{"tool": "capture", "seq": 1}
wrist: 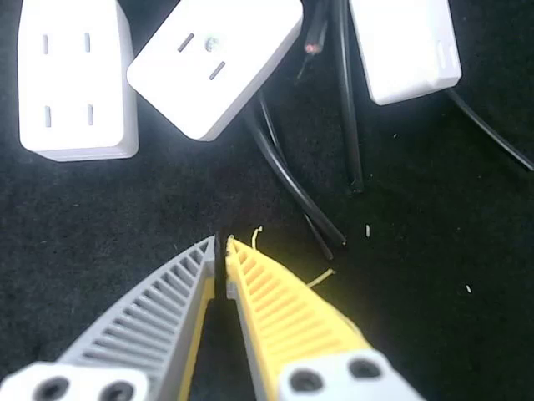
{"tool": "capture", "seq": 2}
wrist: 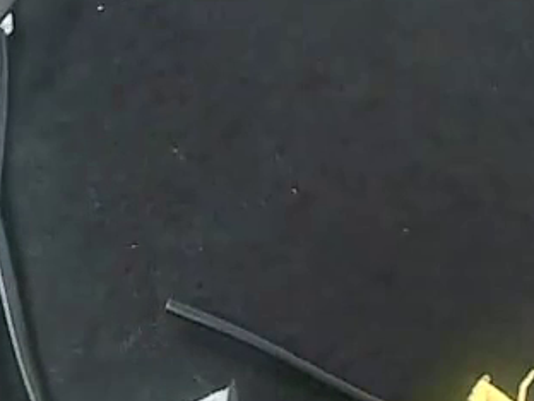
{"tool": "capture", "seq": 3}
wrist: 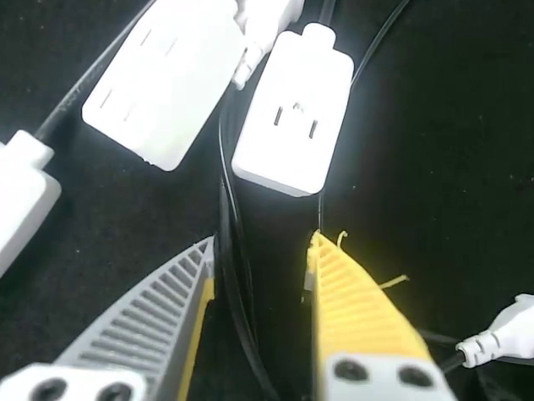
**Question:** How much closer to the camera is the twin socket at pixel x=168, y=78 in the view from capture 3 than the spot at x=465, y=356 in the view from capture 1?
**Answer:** 0.8 inches

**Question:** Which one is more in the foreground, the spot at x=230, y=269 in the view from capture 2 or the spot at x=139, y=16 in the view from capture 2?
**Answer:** the spot at x=230, y=269 in the view from capture 2

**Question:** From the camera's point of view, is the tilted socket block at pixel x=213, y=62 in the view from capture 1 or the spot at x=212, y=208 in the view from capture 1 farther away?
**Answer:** the spot at x=212, y=208 in the view from capture 1

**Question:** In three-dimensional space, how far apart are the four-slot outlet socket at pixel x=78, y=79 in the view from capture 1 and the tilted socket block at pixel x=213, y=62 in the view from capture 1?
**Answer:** 1.7 inches

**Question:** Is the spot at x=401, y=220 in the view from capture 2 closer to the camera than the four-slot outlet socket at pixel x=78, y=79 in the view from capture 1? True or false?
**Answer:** false

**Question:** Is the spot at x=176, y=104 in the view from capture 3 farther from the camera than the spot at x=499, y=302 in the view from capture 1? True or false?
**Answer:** false

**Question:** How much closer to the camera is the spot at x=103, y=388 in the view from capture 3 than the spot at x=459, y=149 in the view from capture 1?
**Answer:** 2.9 inches

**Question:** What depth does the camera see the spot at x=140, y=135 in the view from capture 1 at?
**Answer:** 5.5 inches

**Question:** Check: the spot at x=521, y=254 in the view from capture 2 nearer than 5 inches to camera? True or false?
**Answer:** false

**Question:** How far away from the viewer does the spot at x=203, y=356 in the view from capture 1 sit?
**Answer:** 5.4 inches

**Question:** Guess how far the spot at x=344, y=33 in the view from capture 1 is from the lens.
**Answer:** 5.4 inches

